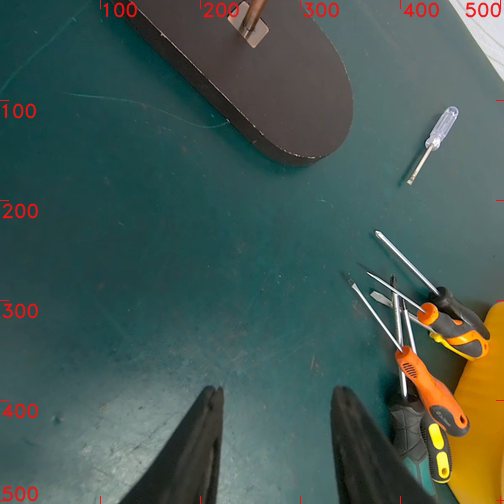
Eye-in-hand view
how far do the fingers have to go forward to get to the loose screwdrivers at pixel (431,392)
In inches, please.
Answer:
3.7in.
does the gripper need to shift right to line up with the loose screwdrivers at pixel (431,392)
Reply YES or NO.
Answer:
YES.
